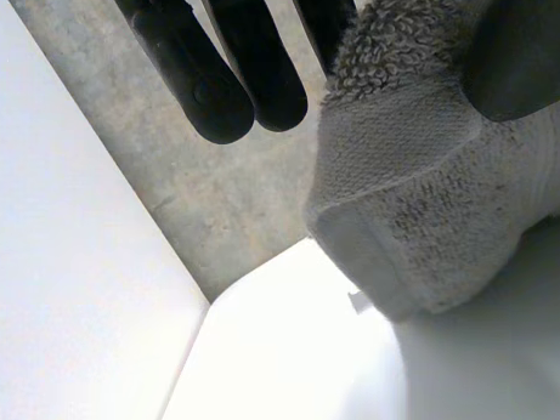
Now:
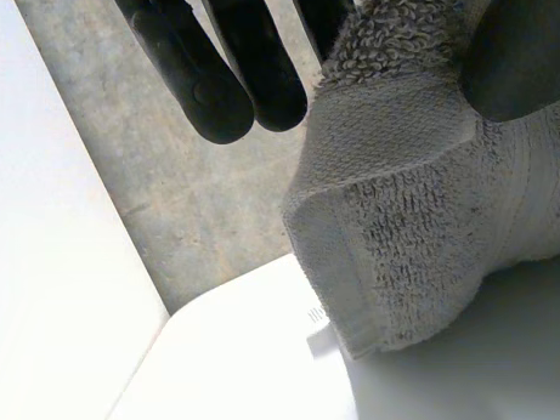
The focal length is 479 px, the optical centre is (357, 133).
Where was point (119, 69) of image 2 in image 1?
[127, 64]
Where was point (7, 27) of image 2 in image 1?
[10, 33]
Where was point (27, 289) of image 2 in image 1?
[68, 289]
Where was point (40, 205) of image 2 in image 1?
[68, 207]
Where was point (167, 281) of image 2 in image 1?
[202, 269]
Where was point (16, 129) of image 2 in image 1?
[33, 134]
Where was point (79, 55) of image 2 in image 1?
[85, 54]
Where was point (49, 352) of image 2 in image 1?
[98, 348]
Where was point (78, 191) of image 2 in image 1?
[103, 189]
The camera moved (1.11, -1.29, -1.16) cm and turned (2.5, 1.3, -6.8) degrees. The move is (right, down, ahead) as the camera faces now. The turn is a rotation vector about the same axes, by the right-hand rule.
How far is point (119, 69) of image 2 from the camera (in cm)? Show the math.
Match in image 1: (127, 64)
Lens distortion: small
With the camera's turn undone = (127, 64) rotated by (-2.5, -1.3, 6.8) degrees = (124, 57)
Disparity in y = 57 - 69 = -12 px
Pixels from centre = 57 - 133 = -76 px
Depth = (focal length * move down - pixels from centre * move ahead) / disparity = (479 * (-1.29) - (-76) * (-1.16)) / (-12) = (-617.91 - 88.16) / (-12) = -706.07 / (-12) = 58.8 cm
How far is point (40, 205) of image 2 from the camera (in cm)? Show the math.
Match in image 1: (68, 207)
Lens distortion: small
With the camera's turn undone = (68, 207) rotated by (-2.5, -1.3, 6.8) degrees = (43, 193)
Disparity in y = 193 - 205 = -12 px
Pixels from centre = 193 - 133 = 60 px
Depth = (focal length * move down - pixels from centre * move ahead) / disparity = (479 * (-1.29) - 60 * (-1.16)) / (-12) = (-617.91 - (-69.6)) / (-12) = -548.31 / (-12) = 45.7 cm
